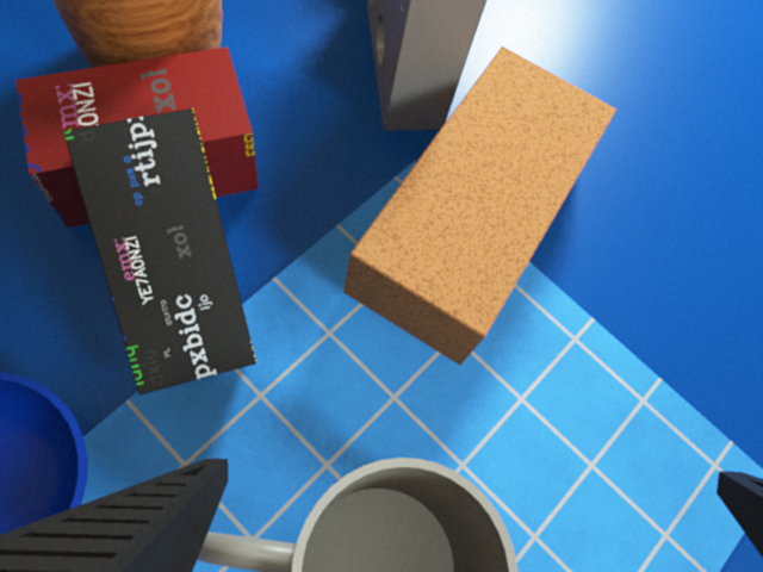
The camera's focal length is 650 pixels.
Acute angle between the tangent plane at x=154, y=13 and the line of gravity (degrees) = 0
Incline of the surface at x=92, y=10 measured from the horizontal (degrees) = 90
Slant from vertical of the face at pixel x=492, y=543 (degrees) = 0
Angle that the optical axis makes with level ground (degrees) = 67
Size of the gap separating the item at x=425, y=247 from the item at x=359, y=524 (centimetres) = 6
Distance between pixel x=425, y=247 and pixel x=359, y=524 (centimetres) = 13
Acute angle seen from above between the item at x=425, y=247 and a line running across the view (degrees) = 58
